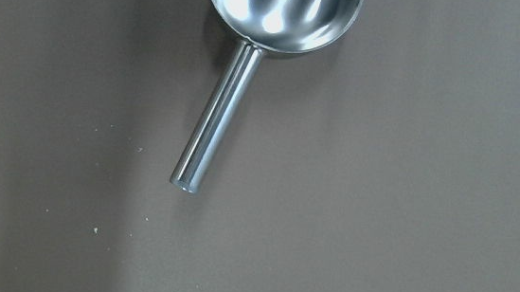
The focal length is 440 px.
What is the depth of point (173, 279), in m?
0.32
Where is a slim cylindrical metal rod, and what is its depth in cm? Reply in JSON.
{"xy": [209, 130], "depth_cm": 25.5}
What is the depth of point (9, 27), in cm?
29.8
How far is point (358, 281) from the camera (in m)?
0.32
